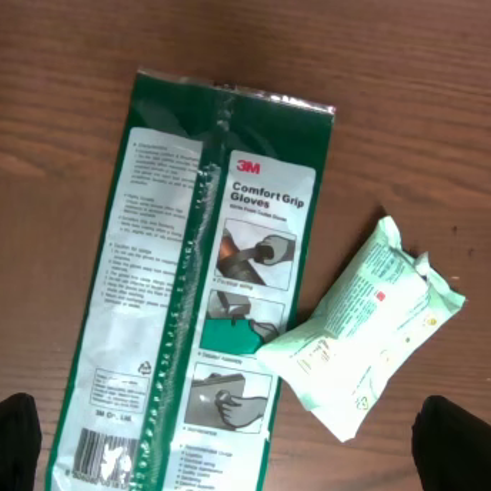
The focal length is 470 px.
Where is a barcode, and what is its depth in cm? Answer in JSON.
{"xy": [107, 451], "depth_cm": 27.8}
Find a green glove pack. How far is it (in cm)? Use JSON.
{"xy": [160, 448], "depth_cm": 28.2}
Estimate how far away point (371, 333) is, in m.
0.285
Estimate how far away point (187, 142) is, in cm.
30.4
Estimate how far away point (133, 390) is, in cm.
28.3
